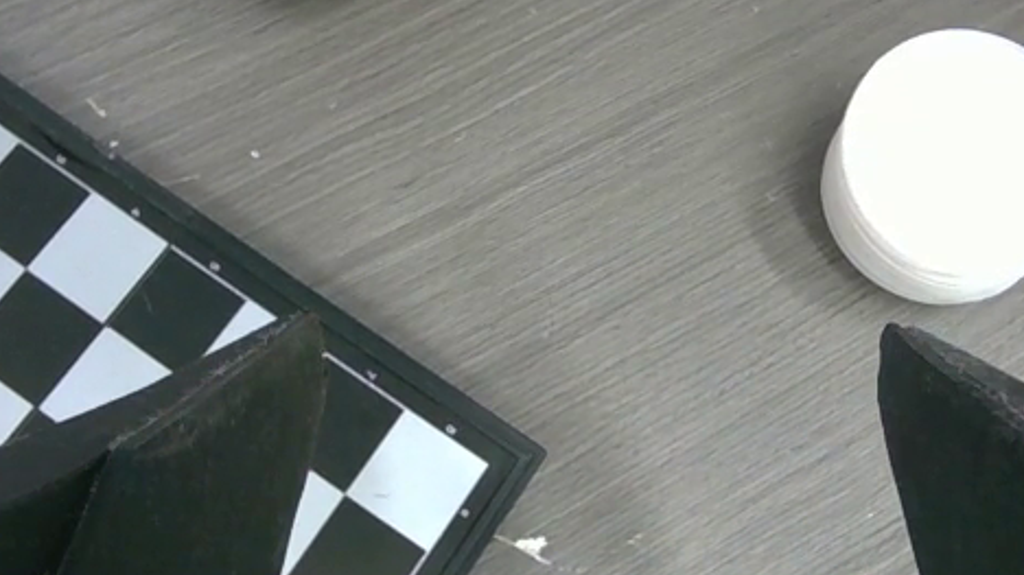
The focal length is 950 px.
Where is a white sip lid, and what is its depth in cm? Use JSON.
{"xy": [959, 158], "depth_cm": 34.0}
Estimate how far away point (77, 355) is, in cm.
33.4
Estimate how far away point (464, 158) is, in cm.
38.5
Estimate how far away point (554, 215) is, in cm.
38.2
